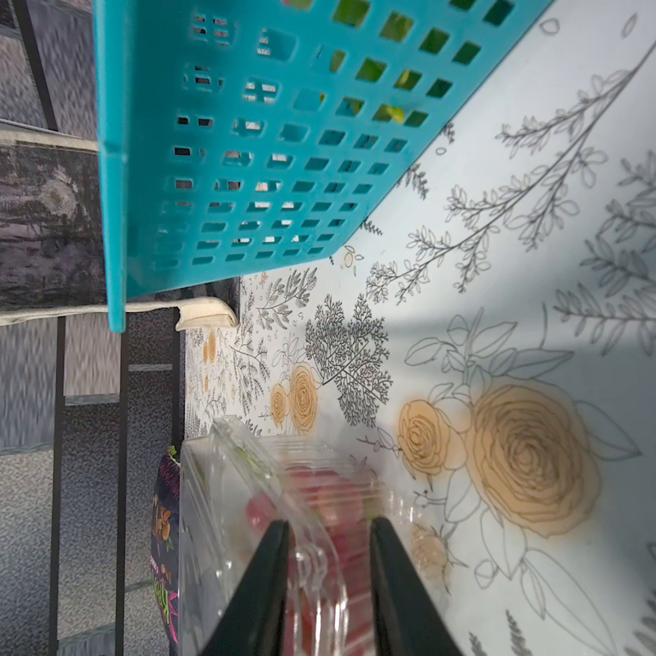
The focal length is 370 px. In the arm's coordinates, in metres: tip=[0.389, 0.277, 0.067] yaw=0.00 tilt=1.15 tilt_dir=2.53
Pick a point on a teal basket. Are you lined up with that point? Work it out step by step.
Teal basket: pixel (273, 107)
Where the gripper would land if lowered straight down: (474, 503)
Offset right in the picture ≈ 0.001 m
Offset up in the picture ≈ 0.105 m
Picture right, in the arm's axes = (cos(yaw), sin(yaw)) = (cos(0.00), sin(0.00)) = (1.000, 0.000)
Picture up, in the arm's axes = (-sin(yaw), cos(yaw)) = (0.000, 1.000)
Move = offset right × picture right + offset up × picture up = 0.001 × (1.000, 0.000) + 0.105 × (0.000, 1.000) = (0.001, 0.105) m
Target = tip + move = (0.389, 0.277) + (0.001, 0.105) = (0.390, 0.382) m
Length of the move = √(0.001² + 0.105²) = 0.105 m
Lined up (within 0.02 m)? 0.105 ≥ 0.02, so no
